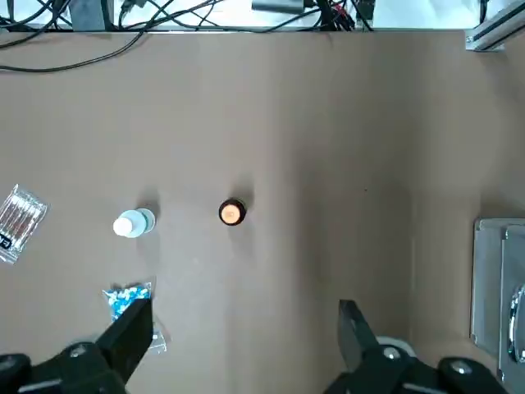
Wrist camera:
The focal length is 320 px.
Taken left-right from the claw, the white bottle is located 0.205 m to the left.
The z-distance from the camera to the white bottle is 0.507 m.
